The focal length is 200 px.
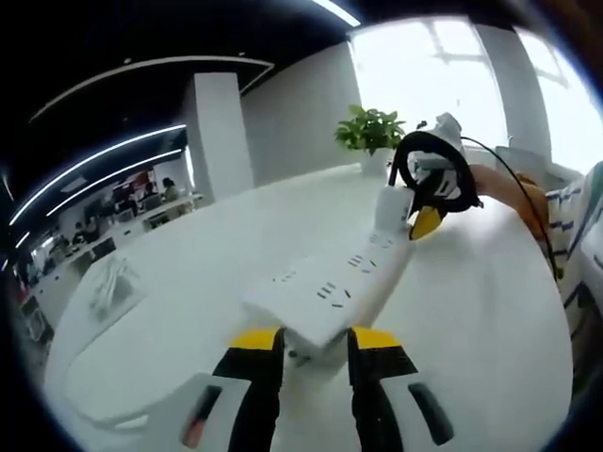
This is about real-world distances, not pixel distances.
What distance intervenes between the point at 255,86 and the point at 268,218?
3.589 meters

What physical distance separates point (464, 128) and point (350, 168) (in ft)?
4.663

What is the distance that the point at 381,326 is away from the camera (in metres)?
0.135

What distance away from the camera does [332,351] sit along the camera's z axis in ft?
0.355

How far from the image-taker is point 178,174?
13.654ft

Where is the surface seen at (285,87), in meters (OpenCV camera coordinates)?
(-0.376, -2.279, 2.401)

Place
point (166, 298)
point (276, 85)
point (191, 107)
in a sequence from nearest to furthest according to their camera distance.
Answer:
point (166, 298), point (191, 107), point (276, 85)

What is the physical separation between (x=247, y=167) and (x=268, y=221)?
2531mm

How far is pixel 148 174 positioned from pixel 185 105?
2.660 m

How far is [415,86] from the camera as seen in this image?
56.40 inches

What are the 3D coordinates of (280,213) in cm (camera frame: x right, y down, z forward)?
(-6.9, -5.3, 45.1)

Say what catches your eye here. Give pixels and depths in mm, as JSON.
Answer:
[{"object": "white power strip", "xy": [332, 282], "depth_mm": 138}, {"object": "white desk", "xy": [188, 274], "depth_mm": 240}, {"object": "potted plant", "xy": [370, 132], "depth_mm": 797}]

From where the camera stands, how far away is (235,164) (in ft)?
8.081

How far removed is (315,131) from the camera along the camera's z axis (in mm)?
2479

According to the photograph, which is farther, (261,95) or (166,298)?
(261,95)

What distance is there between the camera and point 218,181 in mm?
2340

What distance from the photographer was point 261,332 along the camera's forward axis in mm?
95
